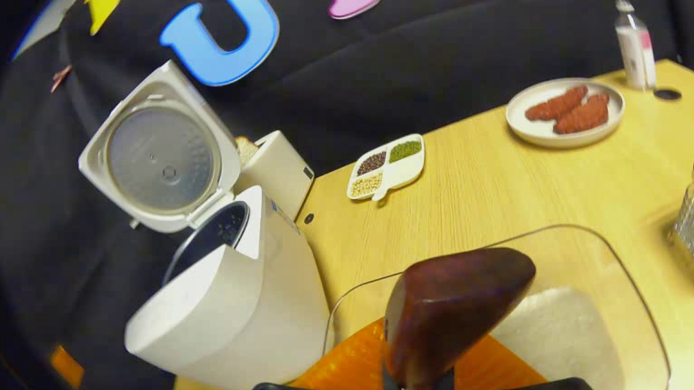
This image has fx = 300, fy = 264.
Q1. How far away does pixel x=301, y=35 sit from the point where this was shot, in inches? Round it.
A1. Pixel x=301, y=35 sits about 22 inches away.

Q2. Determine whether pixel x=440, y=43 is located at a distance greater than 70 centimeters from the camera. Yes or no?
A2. no

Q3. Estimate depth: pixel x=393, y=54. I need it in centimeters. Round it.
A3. The depth is 55 centimeters.

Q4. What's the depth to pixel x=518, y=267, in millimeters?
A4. Around 60 millimeters.

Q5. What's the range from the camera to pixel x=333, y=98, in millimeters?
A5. That's 642 millimeters.

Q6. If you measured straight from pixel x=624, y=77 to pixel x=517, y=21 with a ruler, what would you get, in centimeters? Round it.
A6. Roughly 27 centimeters.

